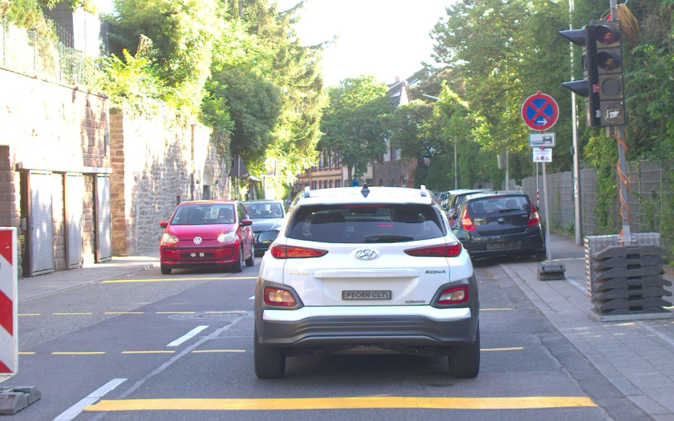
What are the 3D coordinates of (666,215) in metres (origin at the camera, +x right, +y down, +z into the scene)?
(5.92, 0.08, 24.78)

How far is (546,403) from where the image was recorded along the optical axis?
9.94 metres

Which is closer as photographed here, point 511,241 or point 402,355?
point 402,355

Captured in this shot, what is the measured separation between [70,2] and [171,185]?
5990 millimetres

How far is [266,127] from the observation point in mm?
53505

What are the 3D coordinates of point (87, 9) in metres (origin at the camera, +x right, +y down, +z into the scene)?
(-6.34, -5.10, 35.32)

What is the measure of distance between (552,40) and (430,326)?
35.0m

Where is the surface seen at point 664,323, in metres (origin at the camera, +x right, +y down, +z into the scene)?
(3.48, 1.19, 14.70)

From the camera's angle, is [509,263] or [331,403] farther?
[509,263]

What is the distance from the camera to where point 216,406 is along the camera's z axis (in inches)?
392

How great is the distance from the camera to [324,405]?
32.7 ft

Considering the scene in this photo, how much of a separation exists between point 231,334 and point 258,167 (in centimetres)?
4137

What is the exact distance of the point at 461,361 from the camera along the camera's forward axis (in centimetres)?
1075

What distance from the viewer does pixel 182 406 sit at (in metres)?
9.94

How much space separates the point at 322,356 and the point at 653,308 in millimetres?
5278

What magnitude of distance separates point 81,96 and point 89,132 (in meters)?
0.91

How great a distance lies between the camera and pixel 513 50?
54.8 metres

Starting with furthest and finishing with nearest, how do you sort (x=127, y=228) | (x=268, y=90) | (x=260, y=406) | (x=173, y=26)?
(x=268, y=90)
(x=173, y=26)
(x=127, y=228)
(x=260, y=406)

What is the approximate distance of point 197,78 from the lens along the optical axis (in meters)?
40.8

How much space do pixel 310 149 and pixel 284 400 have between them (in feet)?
227

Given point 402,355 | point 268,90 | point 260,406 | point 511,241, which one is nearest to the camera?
point 260,406

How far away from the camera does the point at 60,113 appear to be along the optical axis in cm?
2806

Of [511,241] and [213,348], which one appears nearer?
[213,348]
